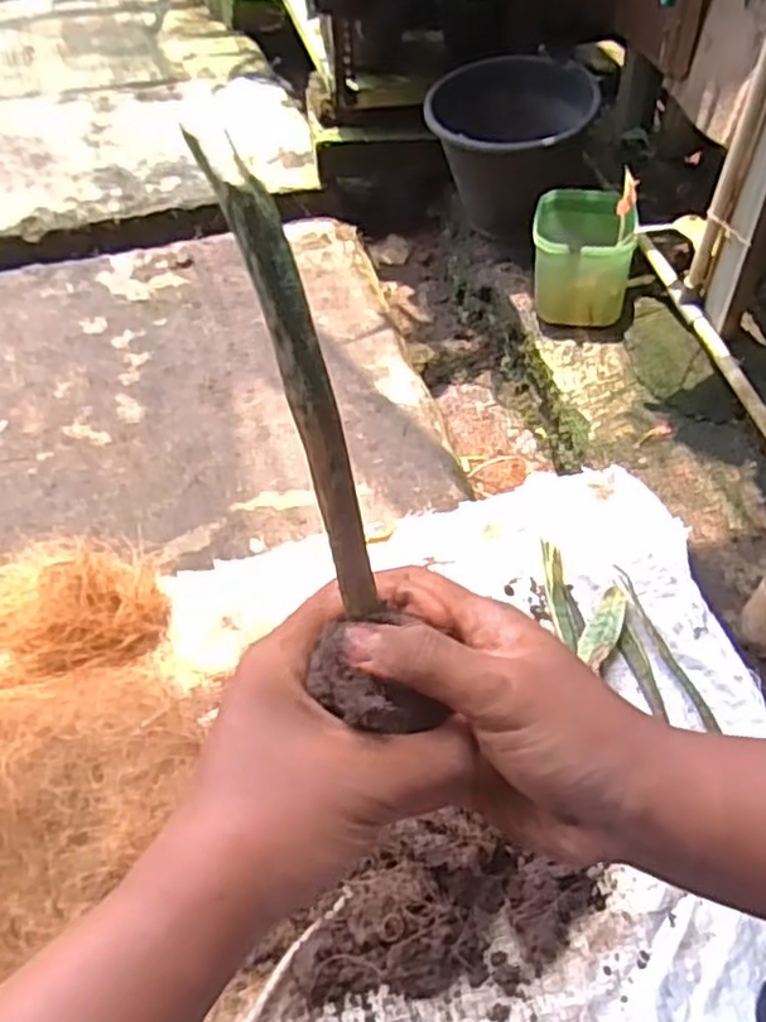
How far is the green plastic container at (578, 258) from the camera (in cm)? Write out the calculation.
Opposite edges: (584, 189), (584, 328)
Real size ≈ 22.1 cm
Size in pixels = 328 - 189 = 139 px
Focal length ≈ 820 px
Distance = focal length × real size / size in pixels = 820 × 22.1 / 139 = 130.4 cm
